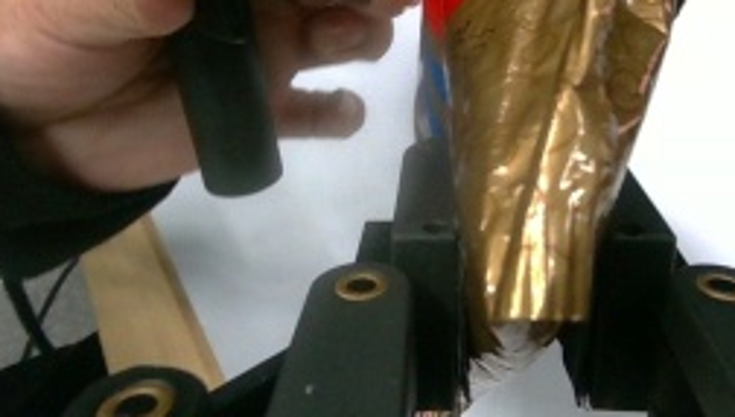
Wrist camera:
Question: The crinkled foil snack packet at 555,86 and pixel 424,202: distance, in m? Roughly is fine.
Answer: 0.02 meters

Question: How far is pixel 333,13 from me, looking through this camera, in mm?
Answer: 189 millimeters

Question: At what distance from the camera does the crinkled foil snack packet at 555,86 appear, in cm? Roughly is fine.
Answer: 7 centimeters

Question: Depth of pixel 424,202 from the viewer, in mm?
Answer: 83 millimeters

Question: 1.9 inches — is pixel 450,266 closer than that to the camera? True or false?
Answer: false

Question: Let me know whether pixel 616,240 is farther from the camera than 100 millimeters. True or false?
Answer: false

